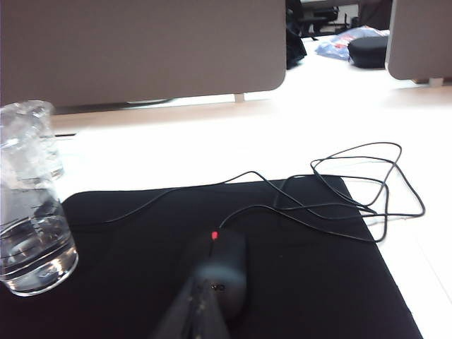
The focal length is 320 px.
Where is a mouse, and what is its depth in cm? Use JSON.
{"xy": [214, 257], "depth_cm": 26.6}
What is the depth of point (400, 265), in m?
0.28
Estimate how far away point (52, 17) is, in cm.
64.5
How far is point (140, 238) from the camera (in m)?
0.34
